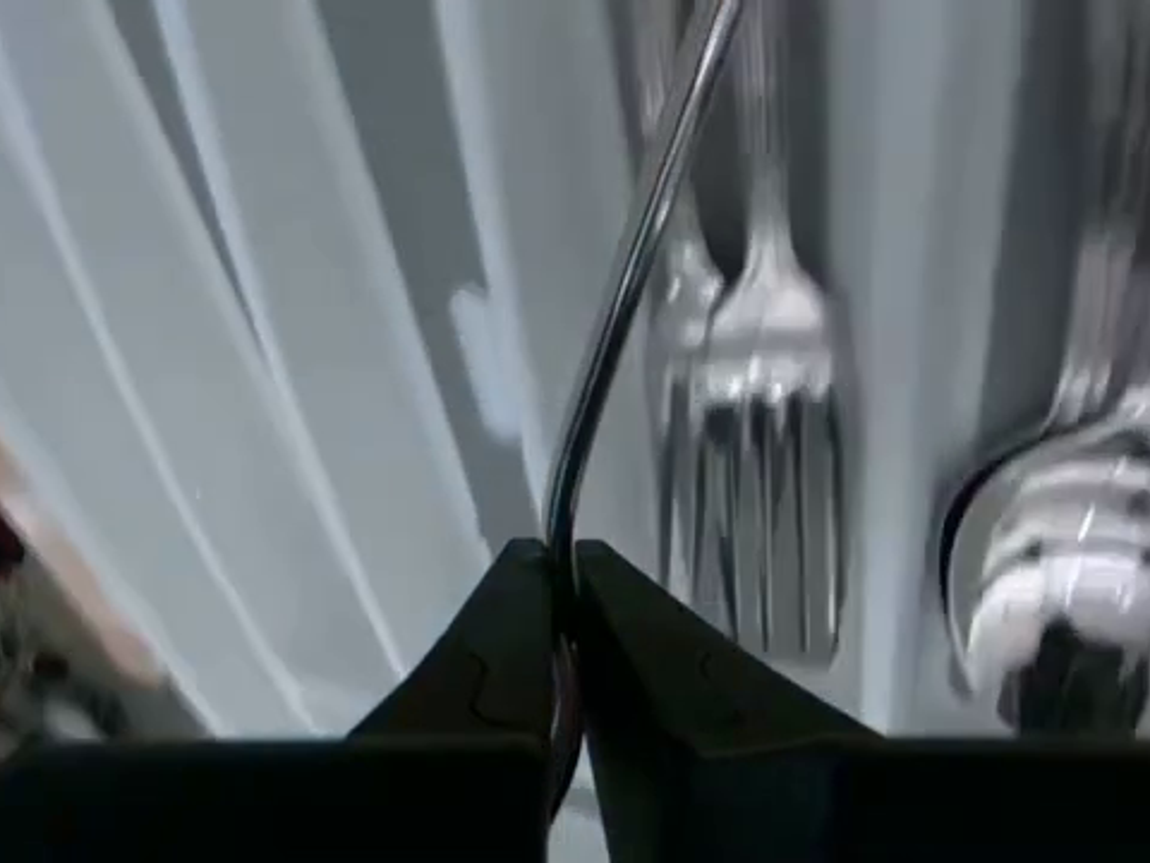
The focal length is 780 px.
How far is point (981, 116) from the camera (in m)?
0.117
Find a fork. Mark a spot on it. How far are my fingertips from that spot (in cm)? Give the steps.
Where the fingertips would meet: pixel (543, 570), depth ≈ 10.9 cm
Fork: pixel (770, 391), depth ≈ 15.7 cm
Forward = object depth - fingertip depth = 15.7 - 10.9 = 4.8 cm
Right of the fingertips ≈ 5.1 cm
Down from the fingertips ≈ -2.8 cm
Straight-line distance = √(forward² + right² + down²) = √(4.8² + 5.1² + (-2.8)²) = 7.5 cm
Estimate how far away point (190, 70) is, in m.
0.175
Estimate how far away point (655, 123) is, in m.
0.137
